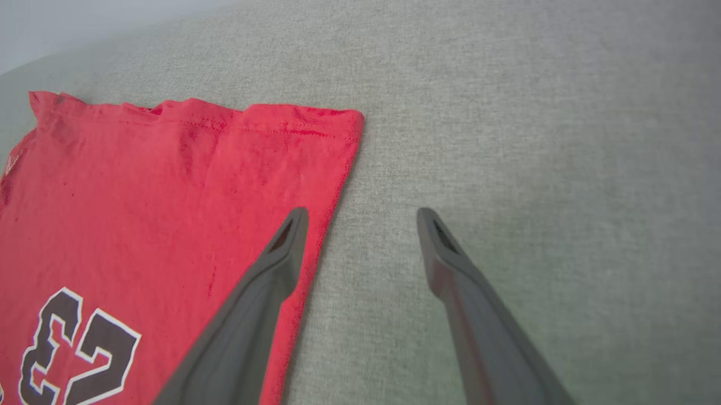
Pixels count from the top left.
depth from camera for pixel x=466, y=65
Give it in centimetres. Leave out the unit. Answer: 15.7
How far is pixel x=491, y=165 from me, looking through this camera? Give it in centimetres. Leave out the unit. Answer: 13.4
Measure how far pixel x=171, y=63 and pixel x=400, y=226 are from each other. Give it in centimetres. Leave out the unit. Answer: 24.4
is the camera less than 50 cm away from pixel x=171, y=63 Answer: Yes
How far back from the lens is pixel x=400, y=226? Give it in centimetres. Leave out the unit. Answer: 13.5
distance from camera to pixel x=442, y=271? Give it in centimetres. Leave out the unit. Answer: 8.4
